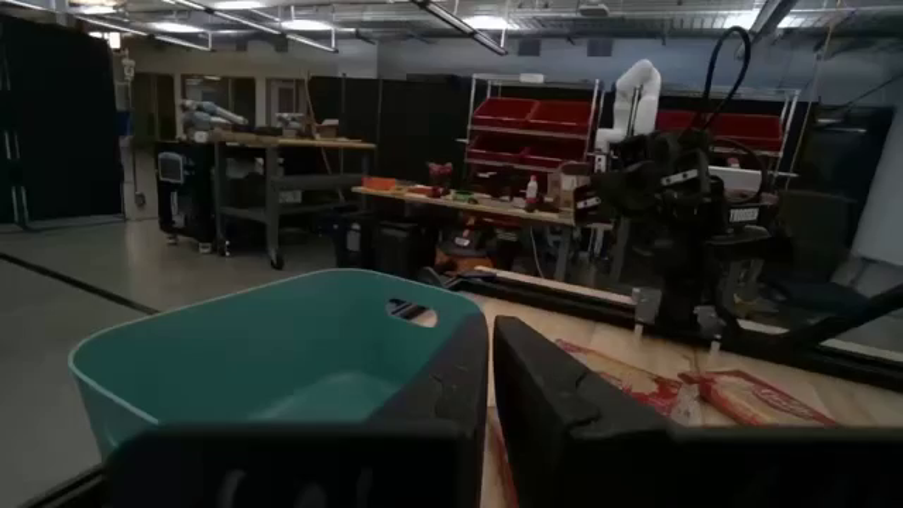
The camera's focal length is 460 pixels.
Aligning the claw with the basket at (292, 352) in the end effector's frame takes 16.7 centimetres to the left and 17.7 centimetres down.
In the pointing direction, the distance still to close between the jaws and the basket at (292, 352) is 28.3 centimetres.
